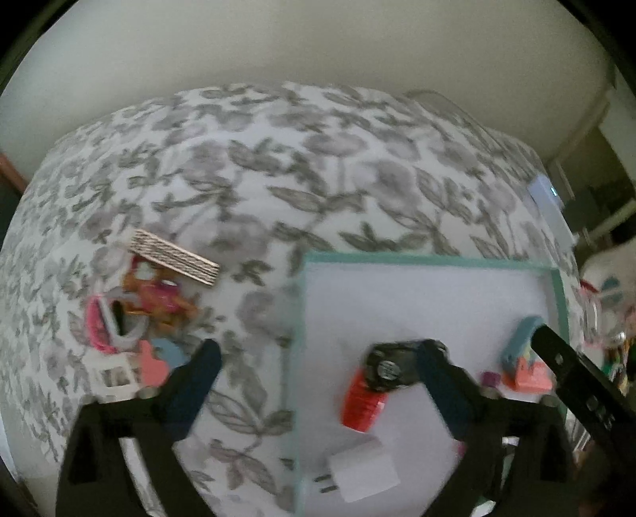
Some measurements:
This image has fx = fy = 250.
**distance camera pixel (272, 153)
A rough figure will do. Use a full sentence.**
Pixel (272, 153) has a depth from the camera of 24cm.

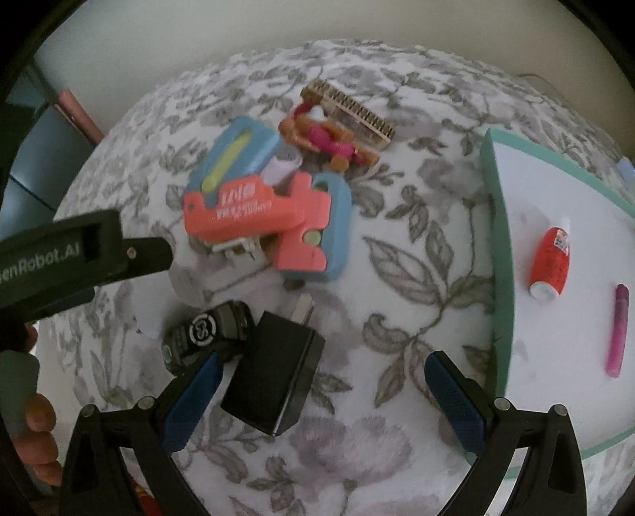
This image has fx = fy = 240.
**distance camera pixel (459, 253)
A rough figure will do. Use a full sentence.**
Pixel (459, 253) has a depth from the camera of 14cm.

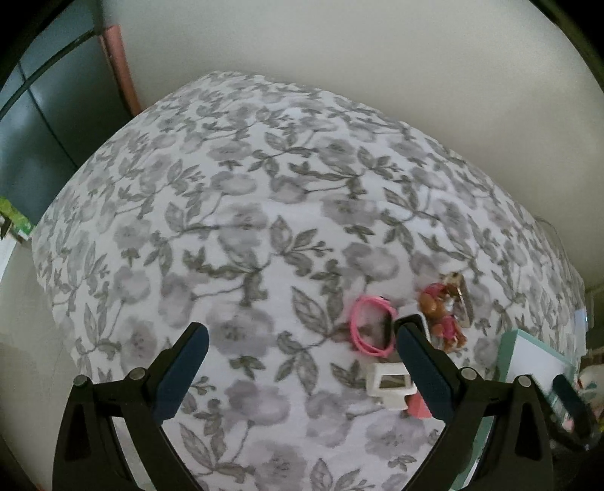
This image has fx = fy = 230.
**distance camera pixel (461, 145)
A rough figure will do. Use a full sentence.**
Pixel (461, 145) has a depth from the camera of 36cm.

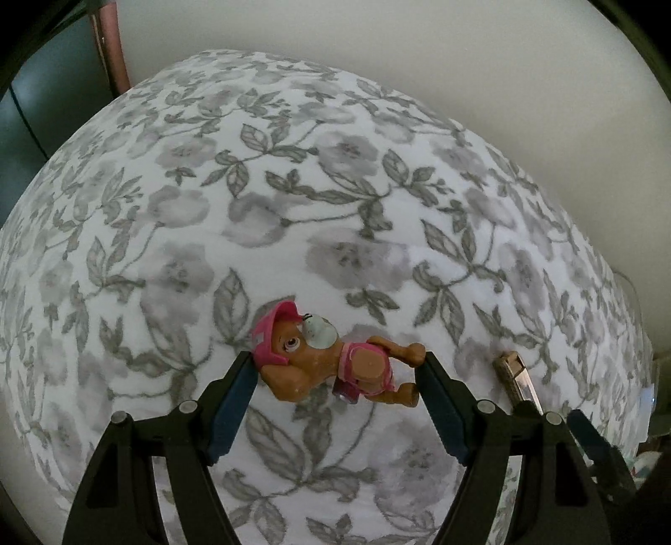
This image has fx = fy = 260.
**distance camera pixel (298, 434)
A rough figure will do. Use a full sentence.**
Pixel (298, 434) has a depth from the camera of 14cm.

